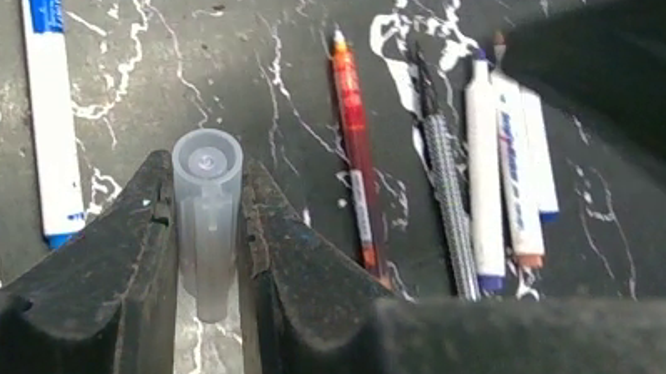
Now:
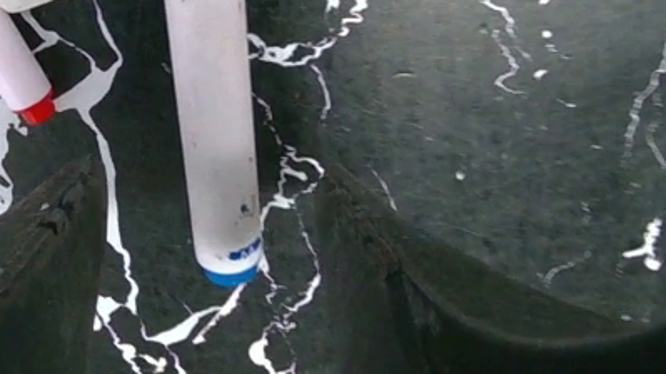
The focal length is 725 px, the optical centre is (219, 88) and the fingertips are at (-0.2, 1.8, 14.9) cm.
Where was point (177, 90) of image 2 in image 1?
[34, 125]
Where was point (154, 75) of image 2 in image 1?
[18, 128]
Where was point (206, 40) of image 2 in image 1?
[52, 85]
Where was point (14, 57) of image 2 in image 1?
out of view
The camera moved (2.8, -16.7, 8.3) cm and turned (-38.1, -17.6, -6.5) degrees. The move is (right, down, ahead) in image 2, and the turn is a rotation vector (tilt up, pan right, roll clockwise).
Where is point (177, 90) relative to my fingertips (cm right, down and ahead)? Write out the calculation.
Match in image 1: (34, 125)
Lens distortion: small
Without the rotation = (34, 125) rotated by (38.1, 17.6, 6.5) degrees = (283, -432)
Disparity in y = -432 - 90 = -522 px
Pixels from centre = -432 - 88 = -520 px
Depth = (focal length * move down - pixels from centre * move ahead) / disparity = (725 * (-16.7) - (-520) * 8.3) / (-522) = (-12107.5 - (-4316)) / (-522) = -7791.5 / (-522) = 14.9 cm
Right of the camera = (x - centre x) * depth / focal length = (177 - 219) * 14.9 / 725 = -0.9 cm
Down from the camera = (y - centre y) * depth / focal length = (90 - 88) * 14.9 / 725 = 0.0 cm
From the fingertips = (right, down, depth) - fingertips = (-0.9, 0.0, 14.9) - (-0.2, 1.8, 14.9) = (-0.7, -1.8, 0.0) cm
Between the fingers? maybe
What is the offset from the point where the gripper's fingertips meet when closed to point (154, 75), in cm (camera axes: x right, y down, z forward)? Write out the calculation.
Match in image 1: (18, 128)
Lens distortion: small
Without the rotation = (18, 128) rotated by (38.1, 17.6, 6.5) degrees = (264, -428)
Disparity in y = -428 - 75 = -503 px
Pixels from centre = -428 - 88 = -516 px
Depth = (focal length * move down - pixels from centre * move ahead) / disparity = (725 * (-16.7) - (-516) * 8.3) / (-503) = (-12107.5 - (-4282.8)) / (-503) = -7824.7 / (-503) = 15.6 cm
Right of the camera = (x - centre x) * depth / focal length = (154 - 219) * 15.6 / 725 = -1.4 cm
Down from the camera = (y - centre y) * depth / focal length = (75 - 88) * 15.6 / 725 = -0.3 cm
From the fingertips = (right, down, depth) - fingertips = (-1.4, -0.3, 15.6) - (-0.2, 1.8, 14.9) = (-1.2, -2.1, 0.7) cm
Between the fingers? no
